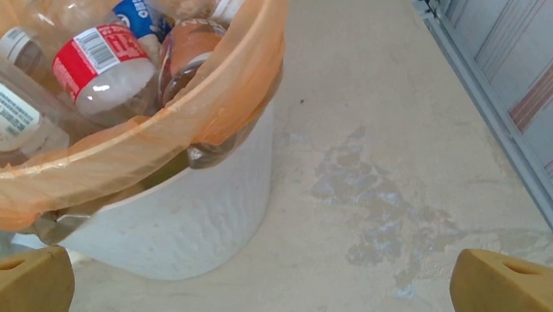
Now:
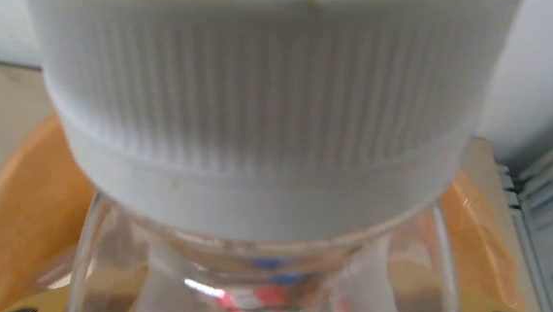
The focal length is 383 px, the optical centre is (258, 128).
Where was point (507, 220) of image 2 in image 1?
[419, 22]
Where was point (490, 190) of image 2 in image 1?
[398, 4]
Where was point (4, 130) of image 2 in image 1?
out of view
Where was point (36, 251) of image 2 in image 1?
out of view
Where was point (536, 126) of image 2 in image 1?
out of view
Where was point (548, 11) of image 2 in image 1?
out of view
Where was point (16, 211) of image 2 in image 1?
out of view
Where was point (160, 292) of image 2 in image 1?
moved
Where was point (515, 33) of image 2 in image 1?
out of view
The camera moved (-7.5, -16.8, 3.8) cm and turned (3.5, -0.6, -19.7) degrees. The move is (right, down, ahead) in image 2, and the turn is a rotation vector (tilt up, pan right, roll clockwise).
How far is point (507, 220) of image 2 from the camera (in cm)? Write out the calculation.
In image 1: (419, 22)
Lens distortion: small
With the camera's turn undone = (419, 22) rotated by (-3.5, 0.6, 19.7) degrees = (444, 106)
Shift in y = 106 − 220 = -114 px
Pixels from centre = 106 − 128 = -22 px
Depth = (focal length × move down − pixels from centre × move ahead) / shift = (383 × (-16.8) − (-22) × 3.8) / (-114) = (-6434.4 − (-83.6)) / (-114) = -6350.8 / (-114) = 55.7 cm
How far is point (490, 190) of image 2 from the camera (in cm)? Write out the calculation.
In image 1: (398, 4)
Lens distortion: small
With the camera's turn undone = (398, 4) rotated by (-3.5, 0.6, 19.7) degrees = (430, 83)
Shift in y = 83 − 190 = -107 px
Pixels from centre = 83 − 128 = -45 px
Depth = (focal length × move down − pixels from centre × move ahead) / shift = (383 × (-16.8) − (-45) × 3.8) / (-107) = (-6434.4 − (-171)) / (-107) = -6263.4 / (-107) = 58.5 cm
